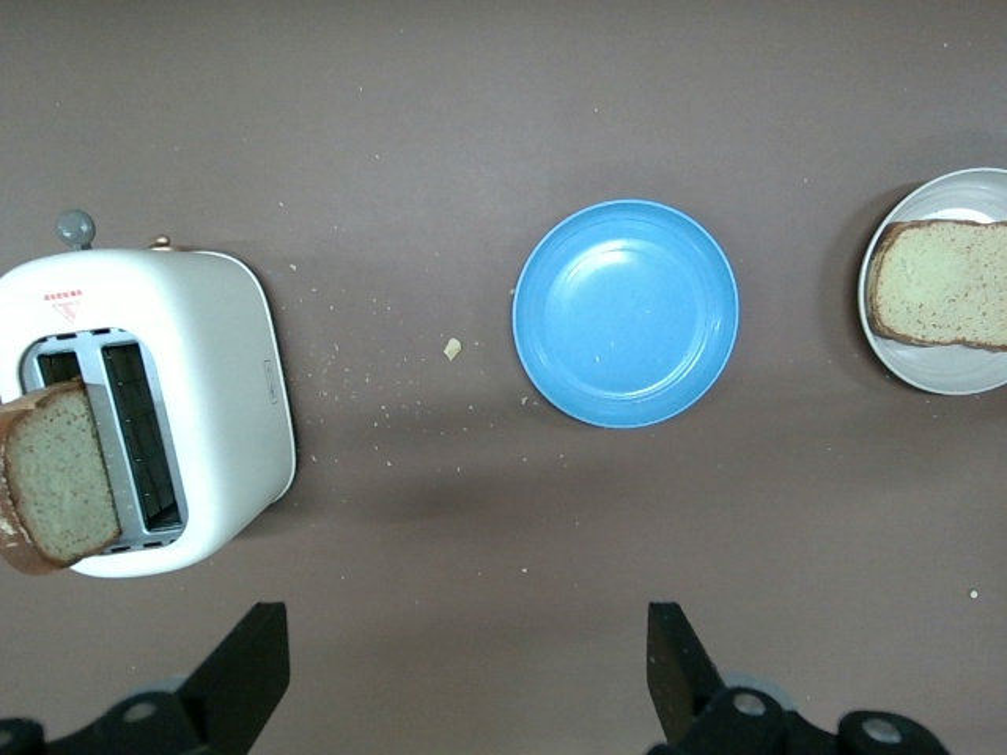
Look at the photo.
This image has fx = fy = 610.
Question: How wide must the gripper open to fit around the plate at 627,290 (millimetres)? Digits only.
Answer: 196

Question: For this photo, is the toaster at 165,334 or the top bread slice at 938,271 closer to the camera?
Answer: toaster

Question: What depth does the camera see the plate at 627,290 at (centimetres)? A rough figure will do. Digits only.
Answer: 54

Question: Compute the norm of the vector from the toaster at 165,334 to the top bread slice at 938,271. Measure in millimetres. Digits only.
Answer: 619

